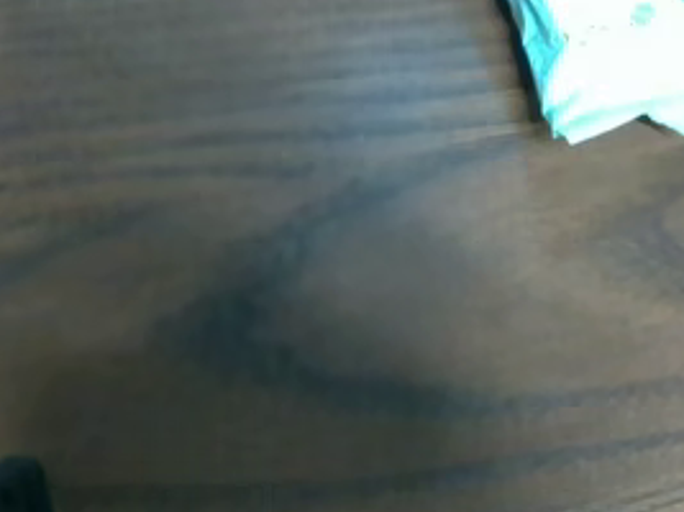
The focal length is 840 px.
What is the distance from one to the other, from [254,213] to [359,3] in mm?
70

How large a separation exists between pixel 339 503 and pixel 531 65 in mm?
118

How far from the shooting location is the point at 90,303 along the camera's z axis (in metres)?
0.202

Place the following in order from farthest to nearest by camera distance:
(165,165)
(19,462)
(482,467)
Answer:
(165,165) > (482,467) > (19,462)

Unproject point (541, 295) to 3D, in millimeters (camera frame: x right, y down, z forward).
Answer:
(51, 10, 208)

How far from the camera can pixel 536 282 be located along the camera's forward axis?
0.209 meters

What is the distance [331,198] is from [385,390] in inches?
1.99

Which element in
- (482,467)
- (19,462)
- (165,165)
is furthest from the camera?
(165,165)

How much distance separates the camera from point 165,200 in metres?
0.211

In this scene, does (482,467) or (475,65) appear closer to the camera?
(482,467)

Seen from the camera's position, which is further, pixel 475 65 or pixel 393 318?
pixel 475 65

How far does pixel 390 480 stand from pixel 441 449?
0.045ft

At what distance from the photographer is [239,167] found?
21.5cm

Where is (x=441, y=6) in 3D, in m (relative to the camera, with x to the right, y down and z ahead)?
(0.029, -0.072, 0.235)

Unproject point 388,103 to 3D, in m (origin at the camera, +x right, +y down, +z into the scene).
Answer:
(0.013, -0.041, 0.224)

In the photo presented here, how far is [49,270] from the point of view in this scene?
8.03 inches

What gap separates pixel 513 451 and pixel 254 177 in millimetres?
93

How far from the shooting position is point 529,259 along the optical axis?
21.1 centimetres

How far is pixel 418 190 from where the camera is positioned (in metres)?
0.216

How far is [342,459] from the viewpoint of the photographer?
0.193 metres

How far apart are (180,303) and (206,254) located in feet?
0.043

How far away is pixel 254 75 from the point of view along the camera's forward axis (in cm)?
22.4

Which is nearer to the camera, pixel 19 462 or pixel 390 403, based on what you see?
pixel 19 462
